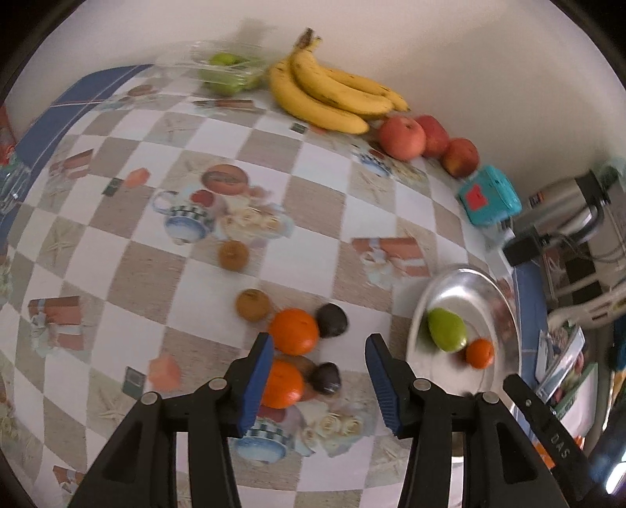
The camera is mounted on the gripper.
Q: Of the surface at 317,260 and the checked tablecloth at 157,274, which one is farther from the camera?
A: surface at 317,260
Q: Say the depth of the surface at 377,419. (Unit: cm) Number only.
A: 19.2
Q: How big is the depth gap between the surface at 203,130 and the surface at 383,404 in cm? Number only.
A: 15.3
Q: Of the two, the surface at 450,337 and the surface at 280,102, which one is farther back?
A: surface at 280,102
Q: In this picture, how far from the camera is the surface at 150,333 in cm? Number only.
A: 15.7
